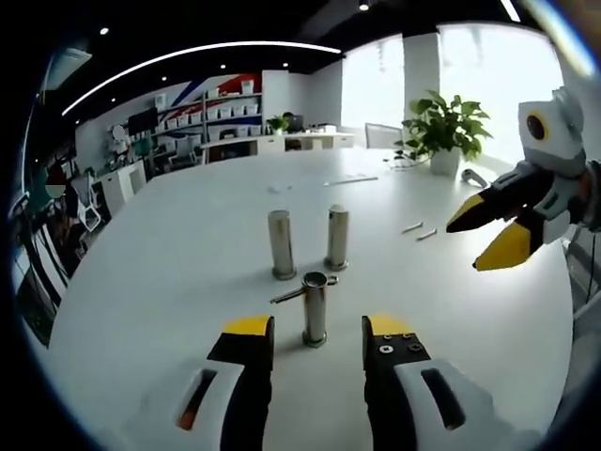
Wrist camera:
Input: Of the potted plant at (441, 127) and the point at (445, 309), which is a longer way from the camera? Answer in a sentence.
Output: Given the potted plant at (441, 127) and the point at (445, 309), the farther one from the lens is the potted plant at (441, 127).
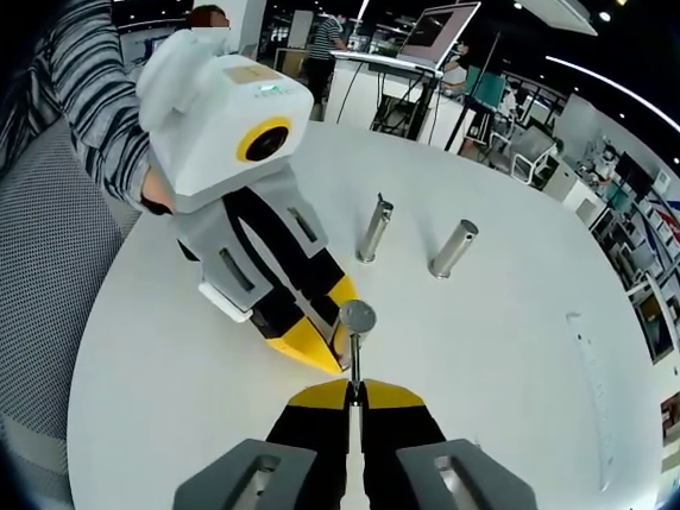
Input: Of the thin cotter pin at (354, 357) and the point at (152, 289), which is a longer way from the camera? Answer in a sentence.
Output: Given the thin cotter pin at (354, 357) and the point at (152, 289), the farther one from the lens is the point at (152, 289).
